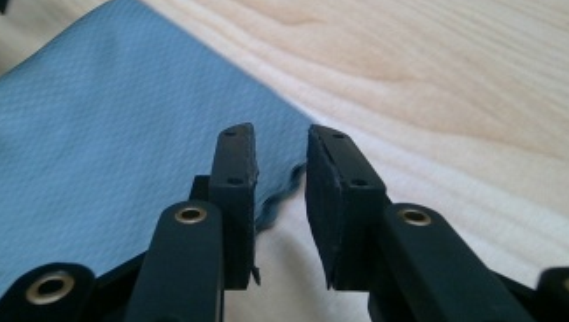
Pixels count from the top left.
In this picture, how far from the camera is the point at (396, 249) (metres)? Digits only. 0.068
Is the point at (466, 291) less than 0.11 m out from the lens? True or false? True
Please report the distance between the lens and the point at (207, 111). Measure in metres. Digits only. 0.148
